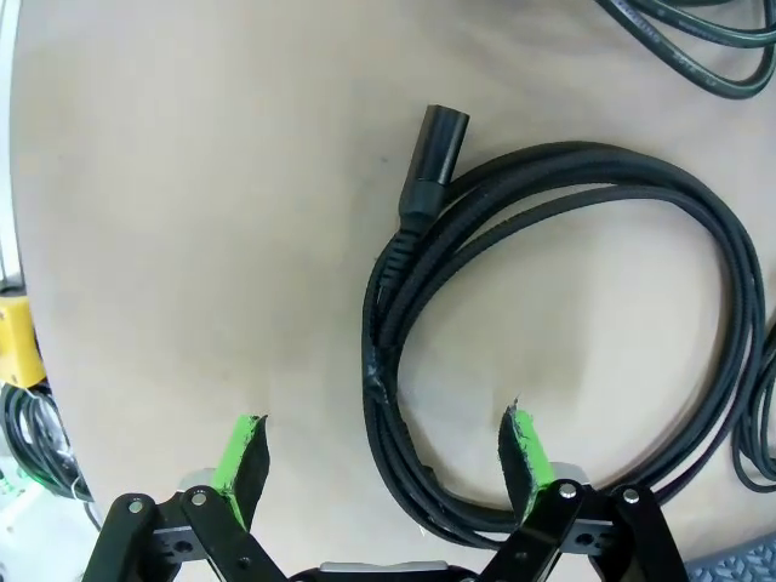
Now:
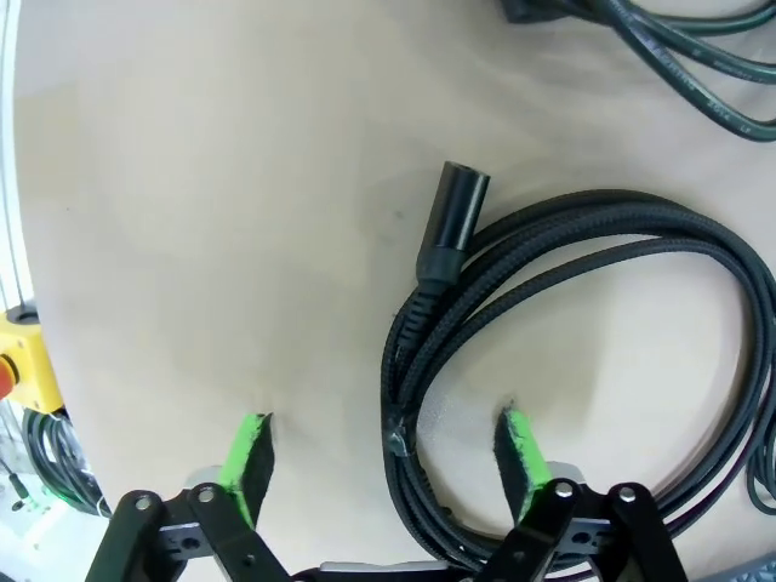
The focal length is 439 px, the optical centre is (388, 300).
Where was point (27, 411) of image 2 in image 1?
[5, 388]
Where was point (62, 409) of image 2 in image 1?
[41, 386]
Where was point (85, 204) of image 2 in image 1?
[80, 151]
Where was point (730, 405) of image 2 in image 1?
[712, 369]
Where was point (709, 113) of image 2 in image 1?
[676, 66]
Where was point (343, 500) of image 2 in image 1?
[321, 459]
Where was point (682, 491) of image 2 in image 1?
[667, 459]
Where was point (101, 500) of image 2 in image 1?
[76, 481]
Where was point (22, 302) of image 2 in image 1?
[5, 277]
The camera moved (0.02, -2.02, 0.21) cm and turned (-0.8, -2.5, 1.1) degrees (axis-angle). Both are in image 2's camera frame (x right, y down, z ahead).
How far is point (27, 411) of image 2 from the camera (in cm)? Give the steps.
In image 1: (5, 388)
Lens distortion: too large to triangulate
Depth by eye ≈ 32.4 cm
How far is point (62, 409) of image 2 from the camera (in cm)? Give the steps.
In image 1: (41, 386)
Lens distortion: too large to triangulate
Depth by eye ≈ 32.3 cm
